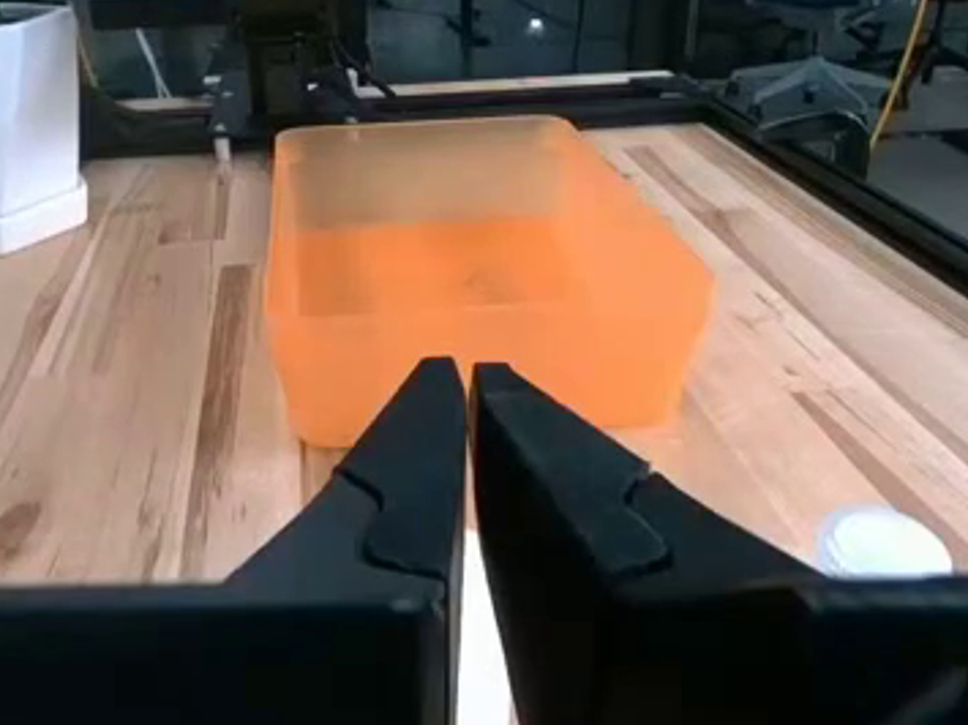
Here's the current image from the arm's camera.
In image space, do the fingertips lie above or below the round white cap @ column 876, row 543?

above

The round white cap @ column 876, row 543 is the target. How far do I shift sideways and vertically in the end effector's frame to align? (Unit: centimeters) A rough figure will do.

12 right, 10 down

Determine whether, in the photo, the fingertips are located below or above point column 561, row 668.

above

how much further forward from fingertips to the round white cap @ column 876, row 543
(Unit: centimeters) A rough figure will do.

10

